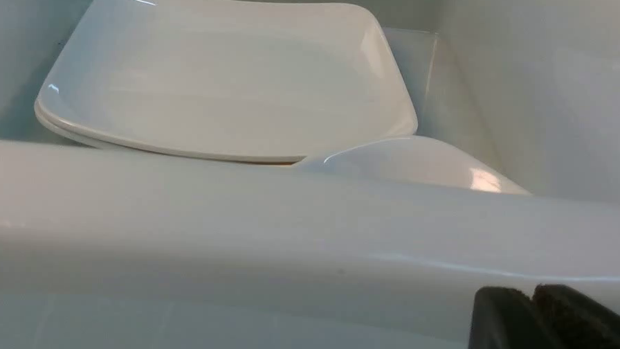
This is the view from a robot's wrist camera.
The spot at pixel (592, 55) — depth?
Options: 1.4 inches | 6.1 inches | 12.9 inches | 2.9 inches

12.9 inches

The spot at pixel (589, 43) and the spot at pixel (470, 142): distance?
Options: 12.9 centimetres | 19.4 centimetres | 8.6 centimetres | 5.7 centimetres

12.9 centimetres

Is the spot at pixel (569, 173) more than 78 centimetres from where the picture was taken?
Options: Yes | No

No

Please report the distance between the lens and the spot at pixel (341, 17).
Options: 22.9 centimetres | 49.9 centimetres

49.9 centimetres

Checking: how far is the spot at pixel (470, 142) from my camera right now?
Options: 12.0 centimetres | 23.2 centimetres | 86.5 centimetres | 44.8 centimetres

44.8 centimetres

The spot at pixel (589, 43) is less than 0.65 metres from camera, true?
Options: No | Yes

Yes

